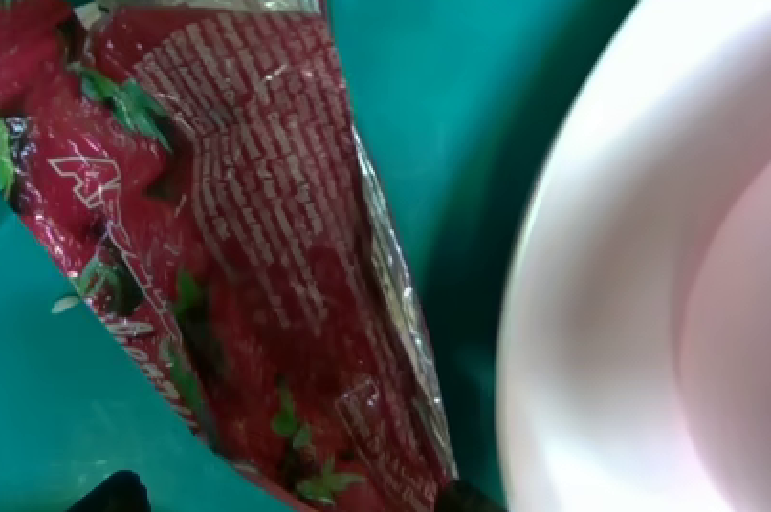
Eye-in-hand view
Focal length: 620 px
If the crumpled red wrapper at column 236, row 228 were dragged vertically to the bottom of the photo, would the bottom-right quarter contain it? no
In photo terms, if a rope tied to the pink plate at column 638, row 325 is pulled leftwards, does the pink plate at column 638, row 325 move away from the centre or toward the centre? toward the centre
